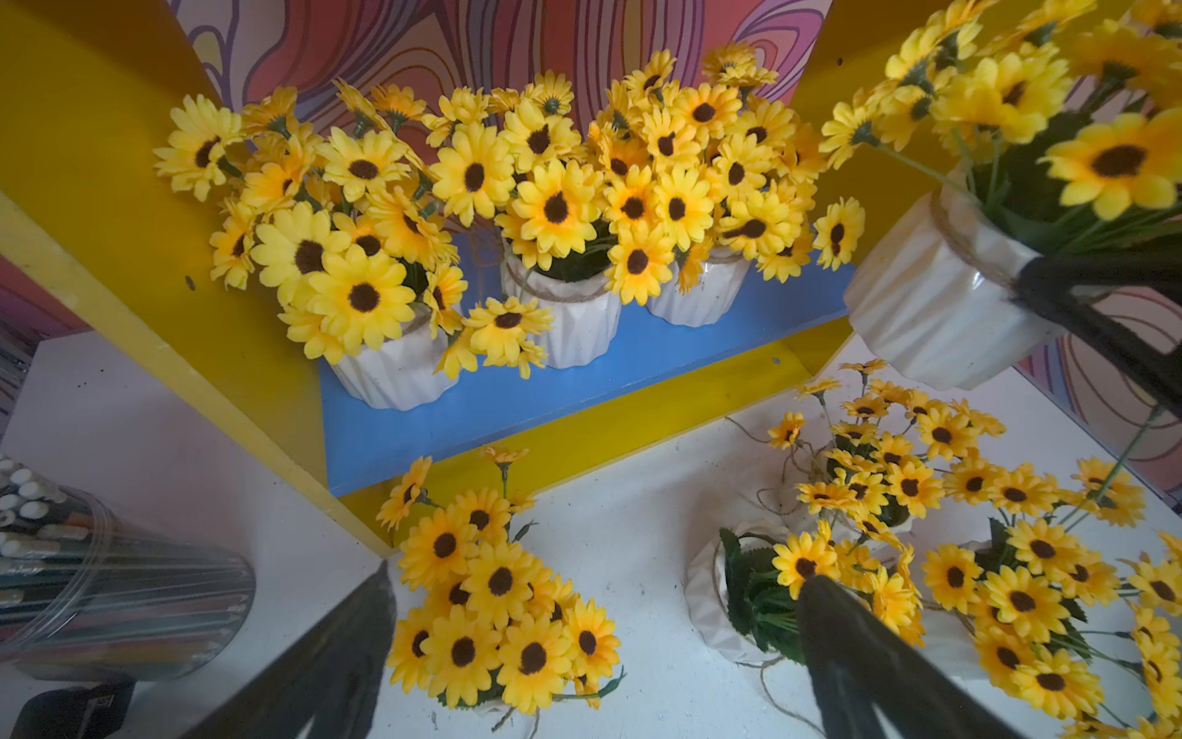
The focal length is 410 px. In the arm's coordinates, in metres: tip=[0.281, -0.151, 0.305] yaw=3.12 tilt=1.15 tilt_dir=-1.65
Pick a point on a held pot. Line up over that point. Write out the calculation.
Held pot: pixel (928, 301)
Spot straight below the gripper: (560, 663)
Error right in the image ≈ 0.169 m
Error up in the image ≈ 0.129 m
Image right, in the arm's axes = (cos(yaw), sin(yaw)) = (cos(3.12), sin(3.12)) = (-1.000, 0.022)
Image up, in the arm's axes = (-sin(yaw), cos(yaw)) = (-0.022, -1.000)
Move = error right × image right + error up × image up = 0.169 × (-1.000, 0.022) + 0.129 × (-0.022, -1.000) = (-0.172, -0.125) m
Target = tip + move = (0.281, -0.151) + (-0.172, -0.125) = (0.109, -0.276) m
Length of the move = √((-0.172)² + (-0.125)²) = 0.213 m
Lined up before moving (within 0.02 m)? 0.213 ≥ 0.02, so no
